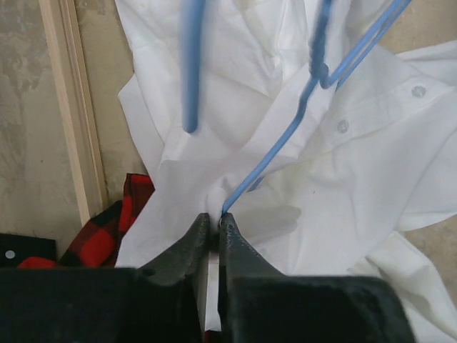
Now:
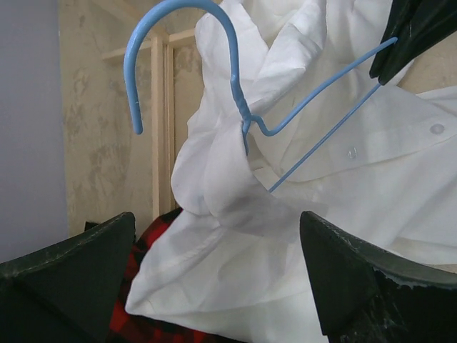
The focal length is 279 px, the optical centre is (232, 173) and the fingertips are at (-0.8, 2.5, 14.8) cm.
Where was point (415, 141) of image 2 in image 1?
[400, 107]
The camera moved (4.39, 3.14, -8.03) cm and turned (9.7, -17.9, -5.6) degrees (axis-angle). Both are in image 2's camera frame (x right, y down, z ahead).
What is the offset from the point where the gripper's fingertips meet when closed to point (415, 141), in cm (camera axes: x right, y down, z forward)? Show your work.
In image 1: (400, 107)
Lens distortion: small
With the camera's turn undone = (400, 107) rotated by (-9.7, 17.9, 5.6) degrees = (551, 170)
Disparity in x = 551 - 415 = 136 px
Pixels from centre = 551 - 232 = 319 px
Depth = (focal length · move right - pixels from centre · move ahead) / disparity = (279 · 4.39 - 319 · (-8.03)) / 136 = (1224.81 - (-2561.57)) / 136 = 3786.38 / 136 = 27.8 cm
Right of the camera ≈ 18.6 cm
Down from the camera ≈ -3.2 cm
From the fingertips = (right, down, depth) - fingertips = (18.6, -3.2, 27.8) - (-0.8, 2.5, 14.8) = (19.4, -5.7, 13.0) cm
If I closed now, would that point be between the fingertips? no
